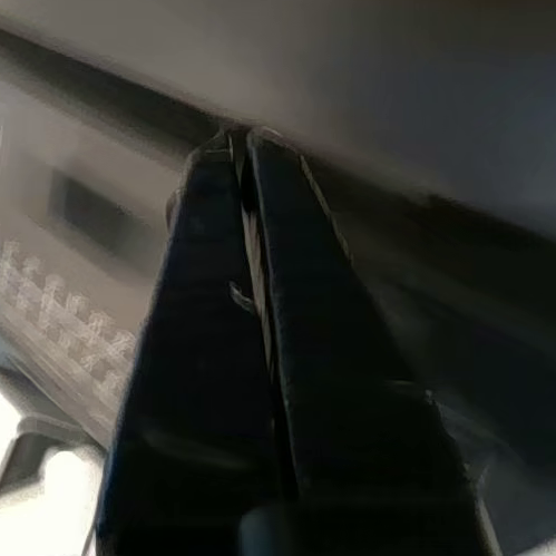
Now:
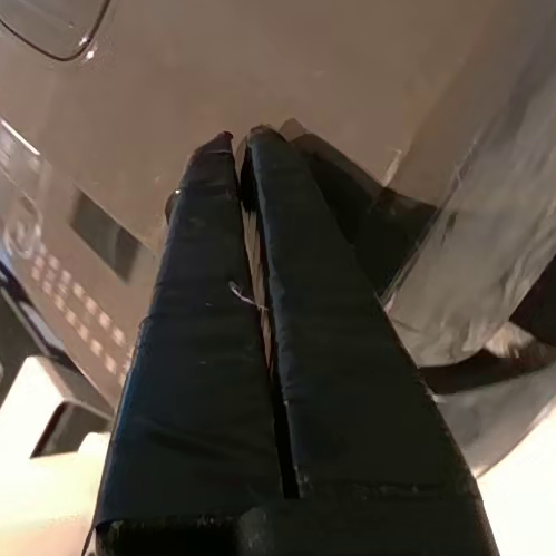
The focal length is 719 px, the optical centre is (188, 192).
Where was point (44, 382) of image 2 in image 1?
out of view
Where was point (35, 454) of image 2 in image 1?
out of view
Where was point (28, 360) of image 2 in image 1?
out of view
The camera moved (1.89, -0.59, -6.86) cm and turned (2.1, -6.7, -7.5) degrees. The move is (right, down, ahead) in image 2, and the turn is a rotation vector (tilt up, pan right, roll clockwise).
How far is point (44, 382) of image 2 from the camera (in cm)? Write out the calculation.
Same point in image 1: out of view, so can't triangulate
Estimated depth ≈ 52.9 cm
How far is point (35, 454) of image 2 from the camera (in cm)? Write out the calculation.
Same point in image 1: out of view, so can't triangulate
Estimated depth ≈ 51.5 cm
